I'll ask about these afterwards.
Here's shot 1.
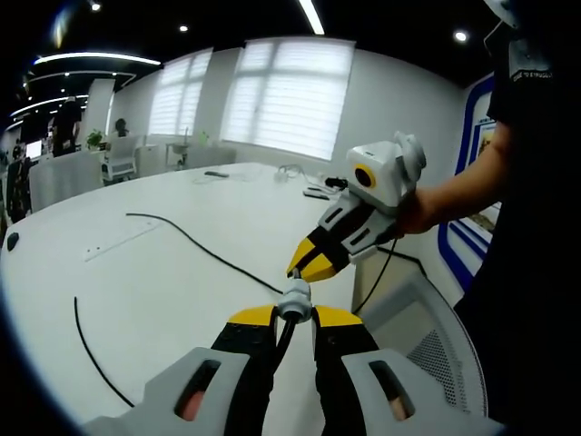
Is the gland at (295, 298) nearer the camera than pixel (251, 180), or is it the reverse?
The gland at (295, 298).

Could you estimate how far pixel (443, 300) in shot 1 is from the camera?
19.0 centimetres.

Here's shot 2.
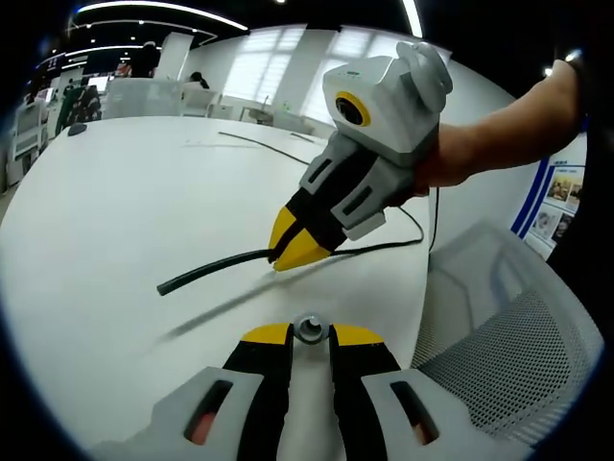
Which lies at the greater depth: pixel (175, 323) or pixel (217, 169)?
Pixel (217, 169).

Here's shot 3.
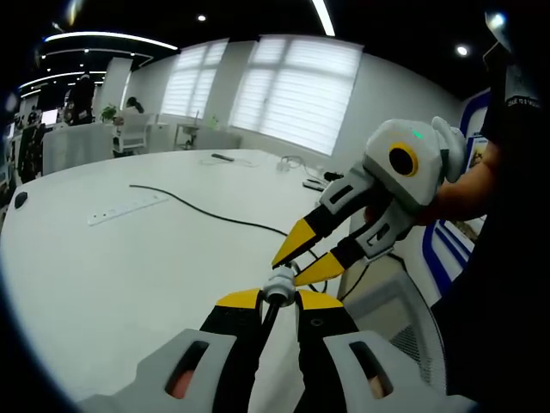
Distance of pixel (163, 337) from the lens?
17.8 centimetres.

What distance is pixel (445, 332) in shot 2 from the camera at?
19.3 centimetres.

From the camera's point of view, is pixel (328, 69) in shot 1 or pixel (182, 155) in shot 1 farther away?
Pixel (182, 155) in shot 1.

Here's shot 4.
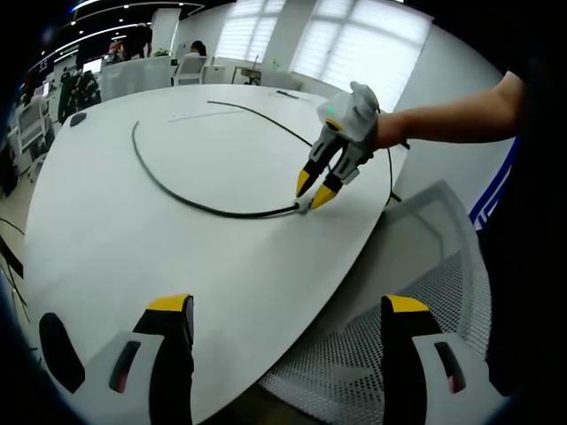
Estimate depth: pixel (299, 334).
17.3 centimetres.

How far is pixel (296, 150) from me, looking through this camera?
48.3 centimetres.

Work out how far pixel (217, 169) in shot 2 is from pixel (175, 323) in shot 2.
31.3 centimetres.

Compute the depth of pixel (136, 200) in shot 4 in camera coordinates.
21.8 centimetres.

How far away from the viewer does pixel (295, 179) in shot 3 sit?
126.7 centimetres.

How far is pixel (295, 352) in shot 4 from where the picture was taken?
16.3 centimetres.

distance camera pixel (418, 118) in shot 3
156.9 centimetres.

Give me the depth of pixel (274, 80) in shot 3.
232.2 centimetres.

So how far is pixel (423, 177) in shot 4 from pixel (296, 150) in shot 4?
224.1 centimetres.

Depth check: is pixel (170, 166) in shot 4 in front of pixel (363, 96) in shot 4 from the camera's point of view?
No.

